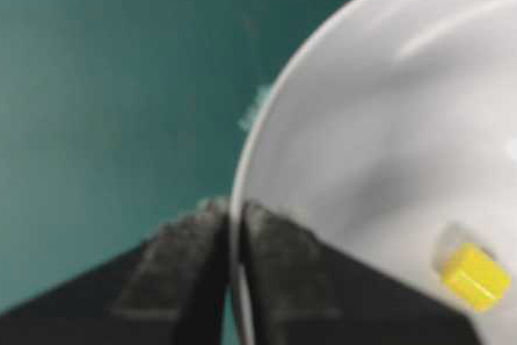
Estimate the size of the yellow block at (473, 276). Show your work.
Actual size ≈ 1.6 cm
Endpoints: (452, 255), (497, 300)
Apparent size = √((497 - 452)² + (300 - 255)²) = 64 px
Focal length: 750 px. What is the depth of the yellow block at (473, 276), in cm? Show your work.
Distance from the camera = focal length × actual size / apparent size = 750 × 1.6 / 64 = 18.8 cm
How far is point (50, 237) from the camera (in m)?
0.238
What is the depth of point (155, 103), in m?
0.240
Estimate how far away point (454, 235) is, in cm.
20.6
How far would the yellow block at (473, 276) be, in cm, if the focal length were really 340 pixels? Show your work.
Distance from the camera = focal length × actual size / apparent size = 340 × 1.6 / 64 = 8.5 cm
